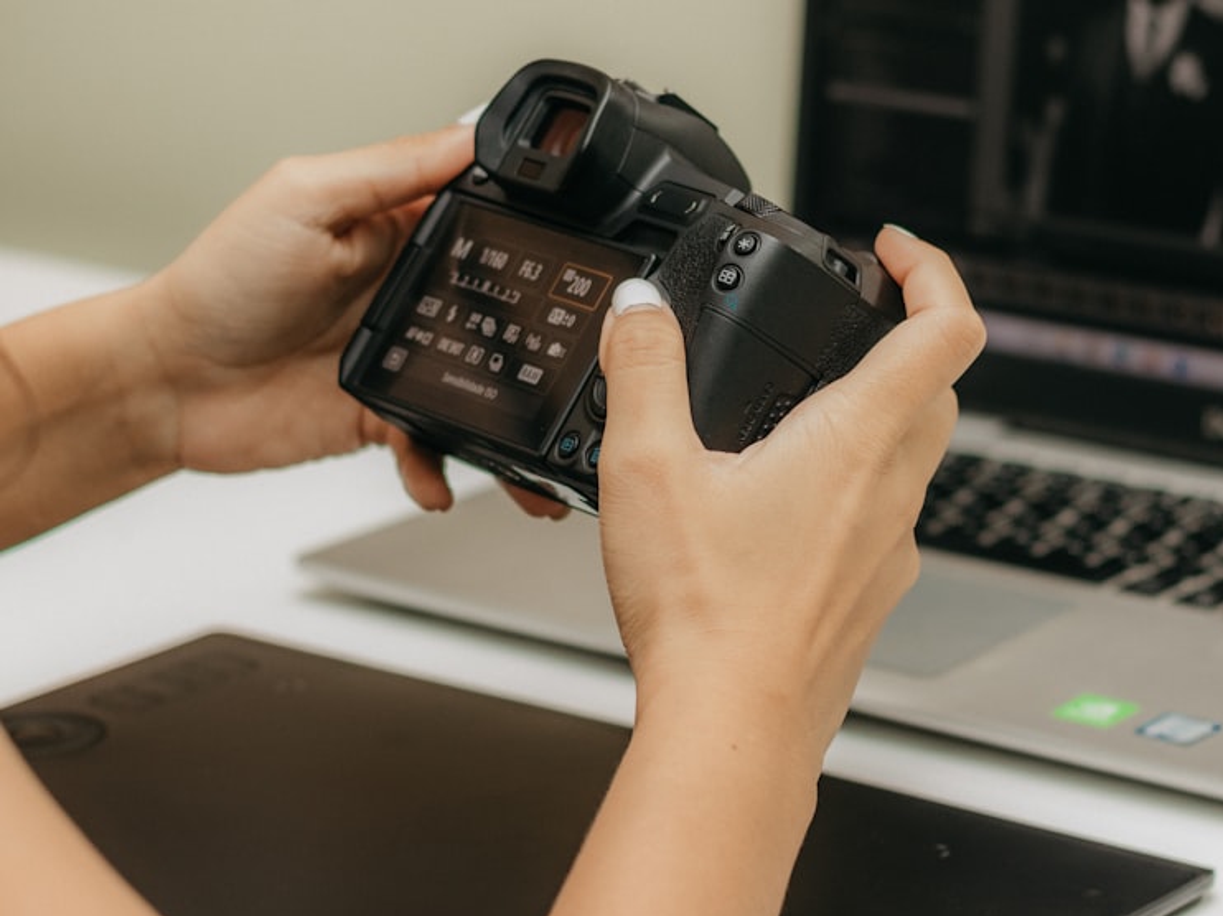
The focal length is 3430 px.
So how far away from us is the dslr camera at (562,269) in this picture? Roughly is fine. Roughly 38 inches.
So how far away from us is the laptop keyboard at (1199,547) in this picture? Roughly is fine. Roughly 45 inches.
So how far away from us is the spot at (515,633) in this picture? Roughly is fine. Roughly 44 inches.
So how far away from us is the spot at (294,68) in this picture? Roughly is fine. Roughly 58 inches.
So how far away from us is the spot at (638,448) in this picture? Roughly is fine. Roughly 33 inches.
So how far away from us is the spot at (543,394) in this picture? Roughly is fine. Roughly 37 inches.
